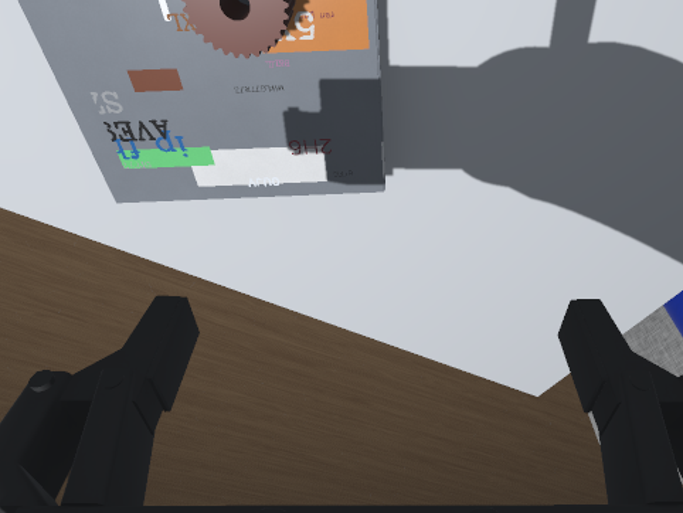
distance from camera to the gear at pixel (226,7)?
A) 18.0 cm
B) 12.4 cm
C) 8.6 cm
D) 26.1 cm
A)
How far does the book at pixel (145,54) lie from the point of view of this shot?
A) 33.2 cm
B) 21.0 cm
B)
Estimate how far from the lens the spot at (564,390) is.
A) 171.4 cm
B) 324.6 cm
A)
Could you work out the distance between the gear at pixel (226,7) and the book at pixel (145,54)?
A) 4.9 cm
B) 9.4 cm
A)
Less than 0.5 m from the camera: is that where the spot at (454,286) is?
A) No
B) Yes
B)
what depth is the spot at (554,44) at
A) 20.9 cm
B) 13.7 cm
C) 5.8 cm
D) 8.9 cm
A)
